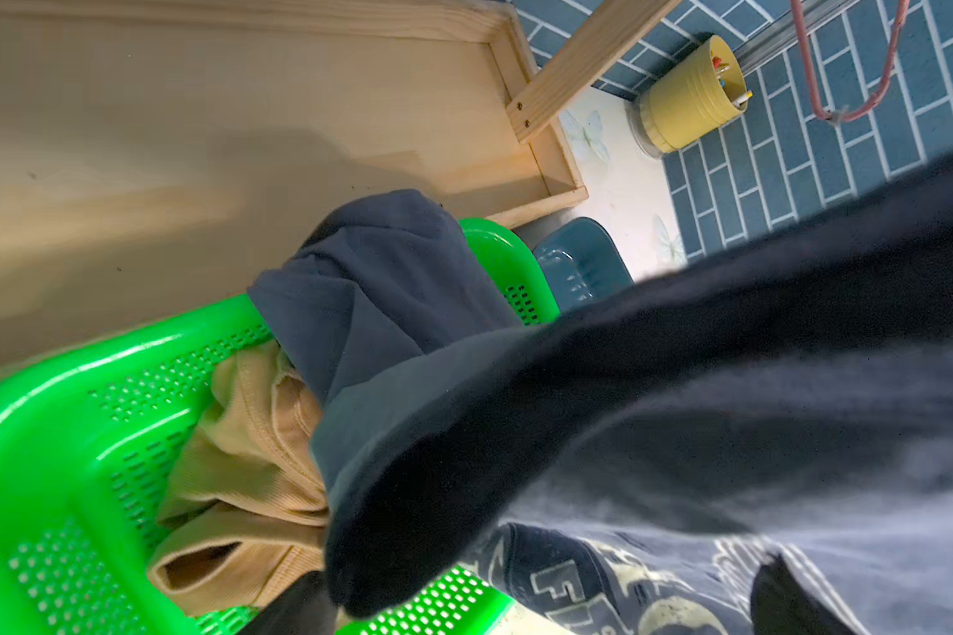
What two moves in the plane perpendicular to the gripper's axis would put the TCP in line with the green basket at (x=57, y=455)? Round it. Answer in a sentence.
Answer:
The alignment correction needed for the green basket at (x=57, y=455) in the gripper's frame is 25cm to the left and 7cm down.
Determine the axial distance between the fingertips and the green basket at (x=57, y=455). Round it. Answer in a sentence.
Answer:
The approach depth from the fingertips to the green basket at (x=57, y=455) is about 11cm.
